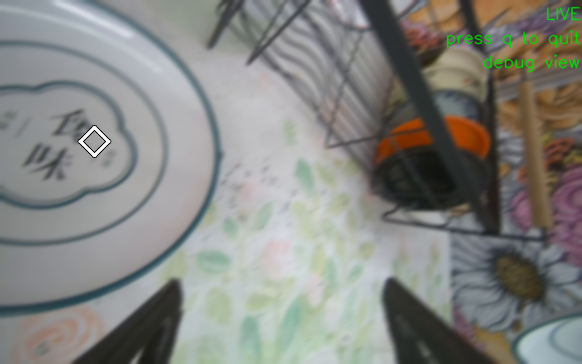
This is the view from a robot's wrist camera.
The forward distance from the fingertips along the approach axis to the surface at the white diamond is 7.0 cm.
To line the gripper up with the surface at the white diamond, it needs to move 12.3 cm left.
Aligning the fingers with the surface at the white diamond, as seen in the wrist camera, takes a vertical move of 4.6 cm up.
